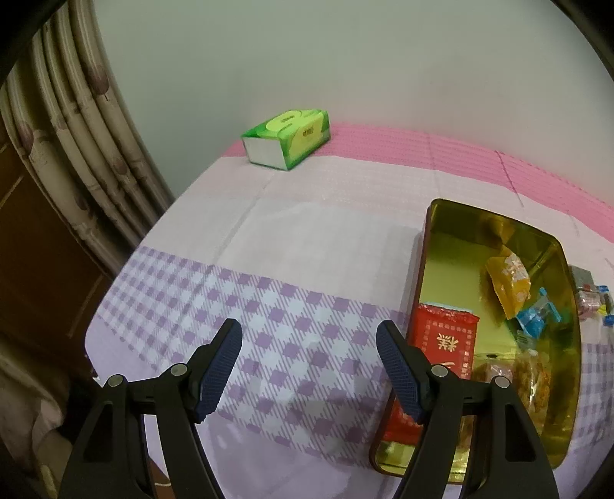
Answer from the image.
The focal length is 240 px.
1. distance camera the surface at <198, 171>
71.8 centimetres
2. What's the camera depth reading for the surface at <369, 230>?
25.7 centimetres
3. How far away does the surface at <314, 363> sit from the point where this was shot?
18.1 centimetres
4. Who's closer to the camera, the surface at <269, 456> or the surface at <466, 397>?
the surface at <466, 397>
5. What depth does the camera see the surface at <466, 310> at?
16.6 centimetres
